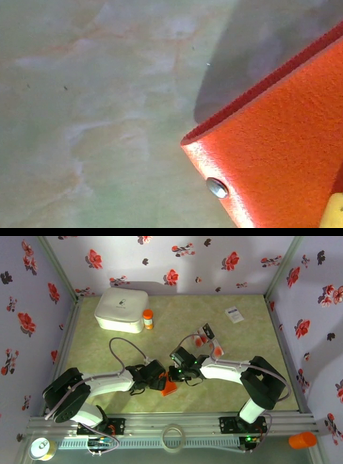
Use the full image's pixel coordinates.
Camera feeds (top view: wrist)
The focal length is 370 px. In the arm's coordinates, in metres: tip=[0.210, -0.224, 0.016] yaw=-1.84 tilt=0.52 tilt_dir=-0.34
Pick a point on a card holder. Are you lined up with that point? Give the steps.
Card holder: at (327, 147)
Going straight down, the gripper lands at: (142, 179)
Error right in the picture ≈ 0.043 m
Error up in the picture ≈ 0.012 m
Picture right, in the arm's axes = (cos(yaw), sin(yaw)) = (cos(-1.84), sin(-1.84)) = (-0.266, -0.964)
Picture up, in the arm's axes = (-sin(yaw), cos(yaw)) = (0.964, -0.266)
Move = error right × picture right + error up × picture up = 0.043 × (-0.266, -0.964) + 0.012 × (0.964, -0.266) = (0.000, -0.045) m
Goal = tip + move = (0.210, -0.224) + (0.000, -0.045) = (0.210, -0.269) m
Distance to move = √(0.000² + (-0.045)²) = 0.045 m
Lined up (within 0.02 m)? 0.045 ≥ 0.02, so no
